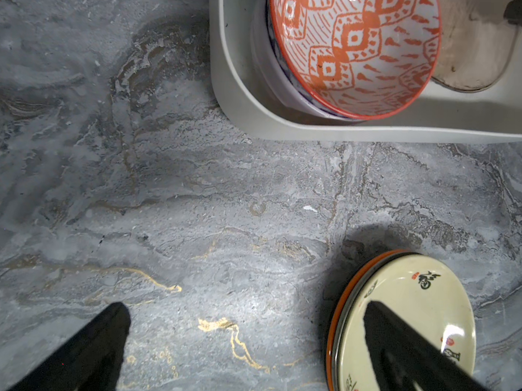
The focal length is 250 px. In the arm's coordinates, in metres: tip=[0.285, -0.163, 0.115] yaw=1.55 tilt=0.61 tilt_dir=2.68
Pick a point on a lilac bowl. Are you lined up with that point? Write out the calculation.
Lilac bowl: pixel (264, 63)
Spot straight below the gripper: (205, 255)
Gap right in the image ≈ 0.026 m
Gap up in the image ≈ 0.120 m
Image right, in the arm's axes = (cos(yaw), sin(yaw)) = (cos(1.55), sin(1.55)) = (0.021, 1.000)
Image up, in the arm's axes = (-sin(yaw), cos(yaw)) = (-1.000, 0.021)
Move = gap right × image right + gap up × image up = 0.026 × (0.021, 1.000) + 0.120 × (-1.000, 0.021) = (-0.119, 0.029) m
Target = tip + move = (0.285, -0.163) + (-0.119, 0.029) = (0.166, -0.134) m
Length of the move = √((-0.119)² + 0.029²) = 0.122 m
Lined up (within 0.02 m)? 0.122 ≥ 0.02, so no
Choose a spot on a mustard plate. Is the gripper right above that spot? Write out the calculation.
Mustard plate: pixel (395, 278)
Spot straight below the gripper: (205, 255)
Gap right in the image ≈ 0.162 m
Gap up in the image ≈ -0.024 m
Image right, in the arm's axes = (cos(yaw), sin(yaw)) = (cos(1.55), sin(1.55)) = (0.021, 1.000)
Image up, in the arm's axes = (-sin(yaw), cos(yaw)) = (-1.000, 0.021)
Move = gap right × image right + gap up × image up = 0.162 × (0.021, 1.000) + (-0.024) × (-1.000, 0.021) = (0.027, 0.161) m
Target = tip + move = (0.285, -0.163) + (0.027, 0.161) = (0.312, -0.002) m
Length of the move = √(0.027² + 0.161²) = 0.163 m
Lined up (within 0.02 m)? 0.163 ≥ 0.02, so no
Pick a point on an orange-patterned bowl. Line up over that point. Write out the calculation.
Orange-patterned bowl: pixel (352, 36)
Spot straight below the gripper: (205, 255)
Gap right in the image ≈ 0.104 m
Gap up in the image ≈ 0.158 m
Image right, in the arm's axes = (cos(yaw), sin(yaw)) = (cos(1.55), sin(1.55)) = (0.021, 1.000)
Image up, in the arm's axes = (-sin(yaw), cos(yaw)) = (-1.000, 0.021)
Move = gap right × image right + gap up × image up = 0.104 × (0.021, 1.000) + 0.158 × (-1.000, 0.021) = (-0.156, 0.107) m
Target = tip + move = (0.285, -0.163) + (-0.156, 0.107) = (0.129, -0.056) m
Length of the move = √((-0.156)² + 0.107²) = 0.189 m
Already lined up (within 0.02 m)? 0.189 ≥ 0.02, so no
